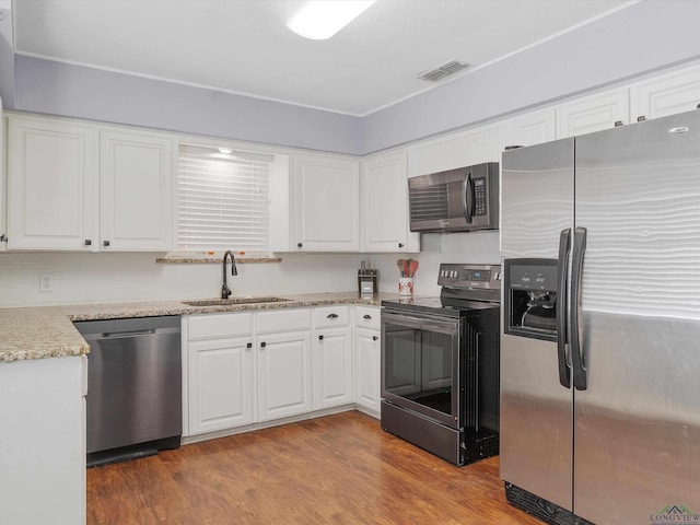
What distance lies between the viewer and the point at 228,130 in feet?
12.2

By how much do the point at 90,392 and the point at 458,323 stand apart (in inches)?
82.1

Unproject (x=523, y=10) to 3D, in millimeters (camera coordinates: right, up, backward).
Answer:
(838, 1218, -2500)

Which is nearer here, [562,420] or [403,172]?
[562,420]

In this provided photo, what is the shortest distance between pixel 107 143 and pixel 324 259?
6.33 feet

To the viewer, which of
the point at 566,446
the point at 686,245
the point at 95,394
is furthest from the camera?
the point at 95,394

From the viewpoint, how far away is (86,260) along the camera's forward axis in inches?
136

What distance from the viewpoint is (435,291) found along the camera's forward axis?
3969mm

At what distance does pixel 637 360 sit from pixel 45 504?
2123 millimetres

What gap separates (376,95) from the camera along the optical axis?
380 centimetres

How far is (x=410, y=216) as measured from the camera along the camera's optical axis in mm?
3746

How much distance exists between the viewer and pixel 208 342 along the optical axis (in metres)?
3.30

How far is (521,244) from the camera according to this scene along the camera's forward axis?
7.71 feet

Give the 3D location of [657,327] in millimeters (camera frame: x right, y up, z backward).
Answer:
(1109, -234, -1862)

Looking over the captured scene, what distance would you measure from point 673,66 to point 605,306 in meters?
1.21

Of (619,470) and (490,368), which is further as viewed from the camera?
(490,368)

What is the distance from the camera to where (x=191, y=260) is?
3799mm

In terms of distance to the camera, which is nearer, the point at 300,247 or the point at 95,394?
the point at 95,394

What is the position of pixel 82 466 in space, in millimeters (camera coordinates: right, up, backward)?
(-915, -698, -1770)

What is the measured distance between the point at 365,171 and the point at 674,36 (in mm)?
2384

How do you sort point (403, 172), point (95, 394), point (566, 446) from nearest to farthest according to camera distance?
point (566, 446)
point (95, 394)
point (403, 172)

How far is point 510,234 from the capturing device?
7.90 feet

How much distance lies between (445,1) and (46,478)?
2523mm
